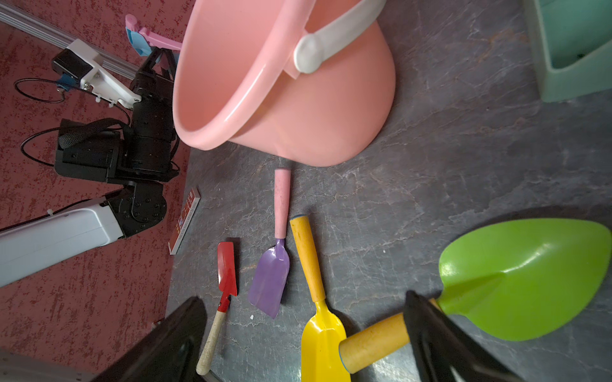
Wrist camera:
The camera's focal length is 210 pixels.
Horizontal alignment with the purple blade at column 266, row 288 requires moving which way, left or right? Left
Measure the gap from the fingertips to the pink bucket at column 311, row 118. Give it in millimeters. 139 millimeters
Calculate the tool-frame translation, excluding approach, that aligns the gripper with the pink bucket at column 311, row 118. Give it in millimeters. Right 6 millimeters, then up 55 millimeters
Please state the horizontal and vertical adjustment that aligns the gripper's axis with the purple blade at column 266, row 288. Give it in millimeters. Left 57 millimeters, then down 191 millimeters
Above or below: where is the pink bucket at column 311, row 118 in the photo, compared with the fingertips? Above
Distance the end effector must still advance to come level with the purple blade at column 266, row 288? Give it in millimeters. 168 millimeters
